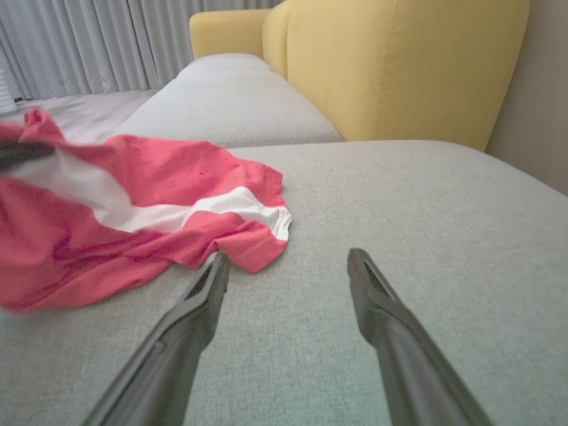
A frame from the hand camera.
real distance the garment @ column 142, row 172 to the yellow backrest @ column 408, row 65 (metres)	0.530
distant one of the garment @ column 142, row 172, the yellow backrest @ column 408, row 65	yellow backrest
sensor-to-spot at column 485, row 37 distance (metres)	0.555
